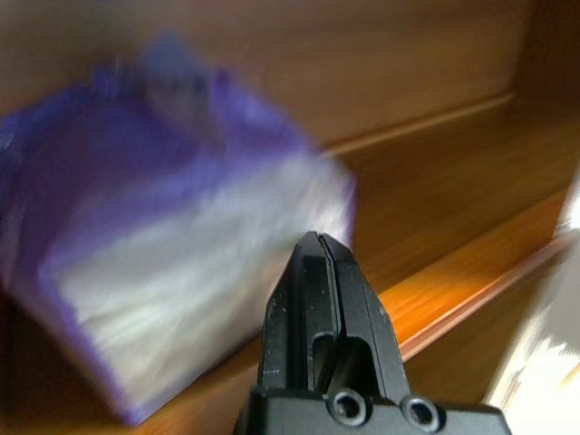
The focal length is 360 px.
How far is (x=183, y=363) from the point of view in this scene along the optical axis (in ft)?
0.339

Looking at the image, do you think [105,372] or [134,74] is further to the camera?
[134,74]

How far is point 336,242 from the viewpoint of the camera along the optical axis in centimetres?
10.1

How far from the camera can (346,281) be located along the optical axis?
0.275 ft

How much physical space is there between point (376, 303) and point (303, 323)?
2.0 centimetres

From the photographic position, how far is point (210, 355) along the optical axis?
0.102 metres

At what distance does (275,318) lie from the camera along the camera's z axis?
2.99 inches

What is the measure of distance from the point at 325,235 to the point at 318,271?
0.023 metres

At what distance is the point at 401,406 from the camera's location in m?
0.062

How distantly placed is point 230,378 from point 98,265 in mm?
51

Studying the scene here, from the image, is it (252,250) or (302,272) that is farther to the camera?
(252,250)

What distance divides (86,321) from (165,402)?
3.9 cm

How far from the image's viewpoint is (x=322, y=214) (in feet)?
0.368

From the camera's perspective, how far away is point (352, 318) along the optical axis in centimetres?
7.4

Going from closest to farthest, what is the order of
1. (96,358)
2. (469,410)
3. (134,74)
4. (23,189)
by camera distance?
(469,410)
(96,358)
(23,189)
(134,74)

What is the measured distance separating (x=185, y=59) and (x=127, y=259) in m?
0.118

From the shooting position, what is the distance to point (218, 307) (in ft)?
0.341

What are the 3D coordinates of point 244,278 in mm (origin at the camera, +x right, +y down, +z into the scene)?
(-14, 18, 107)

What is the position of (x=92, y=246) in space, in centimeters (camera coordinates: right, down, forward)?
(-4.7, 0.6, 8.4)

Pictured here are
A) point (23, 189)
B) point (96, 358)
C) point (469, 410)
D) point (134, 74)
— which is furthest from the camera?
point (134, 74)

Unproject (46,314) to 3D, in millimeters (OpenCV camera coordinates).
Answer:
(-56, 22, 82)

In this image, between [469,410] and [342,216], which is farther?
[342,216]

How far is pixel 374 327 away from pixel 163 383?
6.5cm
